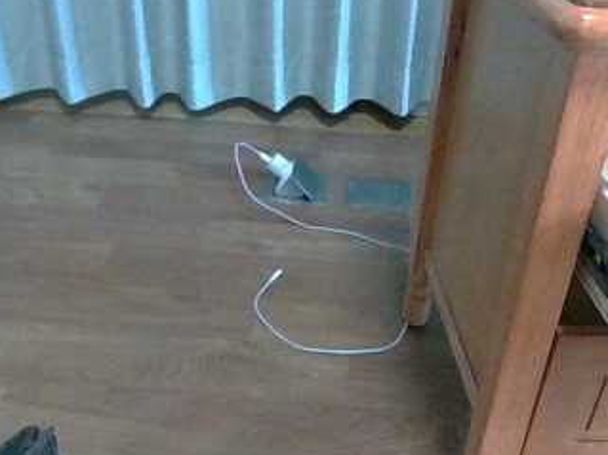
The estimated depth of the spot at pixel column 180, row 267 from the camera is 115.5 centimeters.
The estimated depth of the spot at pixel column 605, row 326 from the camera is 59.6 centimeters.
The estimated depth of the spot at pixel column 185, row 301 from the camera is 107.3 centimeters.
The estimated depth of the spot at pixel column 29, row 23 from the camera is 162.2 centimeters.
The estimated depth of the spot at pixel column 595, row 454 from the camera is 65.6 centimeters.
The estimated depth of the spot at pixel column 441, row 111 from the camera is 85.9 centimeters.
